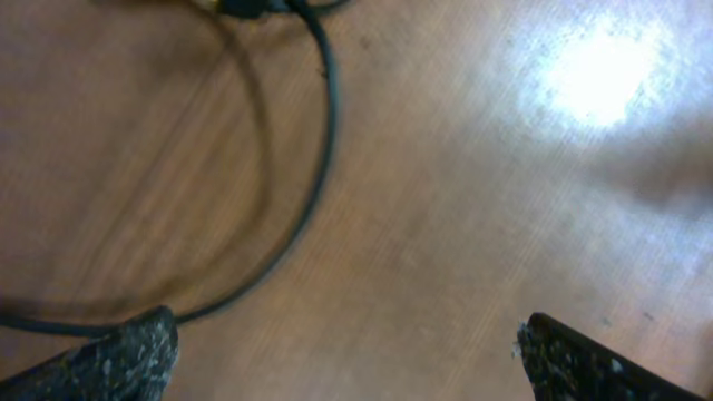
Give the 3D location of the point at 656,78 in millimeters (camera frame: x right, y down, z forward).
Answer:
(167, -69, 200)

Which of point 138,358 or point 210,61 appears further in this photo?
point 210,61

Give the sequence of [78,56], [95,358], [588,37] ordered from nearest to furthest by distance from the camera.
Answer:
[95,358], [78,56], [588,37]

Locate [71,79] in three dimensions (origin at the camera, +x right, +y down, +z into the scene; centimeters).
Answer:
(-13.8, -5.9, 17.3)

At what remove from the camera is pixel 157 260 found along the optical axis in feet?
0.591

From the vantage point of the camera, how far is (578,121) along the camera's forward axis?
7.75 inches

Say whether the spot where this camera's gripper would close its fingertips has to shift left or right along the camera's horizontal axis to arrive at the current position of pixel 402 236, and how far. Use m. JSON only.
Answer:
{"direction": "right", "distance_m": 0.025}

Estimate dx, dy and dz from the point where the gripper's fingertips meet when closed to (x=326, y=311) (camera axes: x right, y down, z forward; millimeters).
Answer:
(-15, 24, 94)

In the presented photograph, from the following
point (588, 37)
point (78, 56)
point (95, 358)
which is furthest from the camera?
point (588, 37)

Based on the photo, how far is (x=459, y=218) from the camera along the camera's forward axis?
19.3cm

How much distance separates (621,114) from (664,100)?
2.7 cm

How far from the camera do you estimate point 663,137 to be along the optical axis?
20.2 centimetres

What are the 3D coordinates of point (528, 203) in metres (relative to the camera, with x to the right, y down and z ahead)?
(0.093, 0.001, 0.196)

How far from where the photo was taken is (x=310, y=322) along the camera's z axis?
0.619 feet

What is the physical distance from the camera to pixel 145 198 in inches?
7.02

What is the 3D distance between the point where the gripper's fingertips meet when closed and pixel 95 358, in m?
0.056

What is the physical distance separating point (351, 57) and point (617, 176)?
16.1cm

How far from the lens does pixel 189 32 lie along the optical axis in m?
0.176

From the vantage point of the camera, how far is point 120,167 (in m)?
0.177

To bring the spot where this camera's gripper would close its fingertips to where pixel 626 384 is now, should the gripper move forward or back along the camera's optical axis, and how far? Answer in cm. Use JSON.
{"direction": "back", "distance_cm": 3.2}

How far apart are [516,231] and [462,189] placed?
0.124ft

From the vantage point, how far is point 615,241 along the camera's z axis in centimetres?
20.2

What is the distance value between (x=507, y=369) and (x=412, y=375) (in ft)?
0.176

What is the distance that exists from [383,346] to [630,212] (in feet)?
0.516

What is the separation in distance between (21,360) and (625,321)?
32.0 cm

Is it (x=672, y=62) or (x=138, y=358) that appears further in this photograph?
(x=672, y=62)

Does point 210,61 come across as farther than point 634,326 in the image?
No
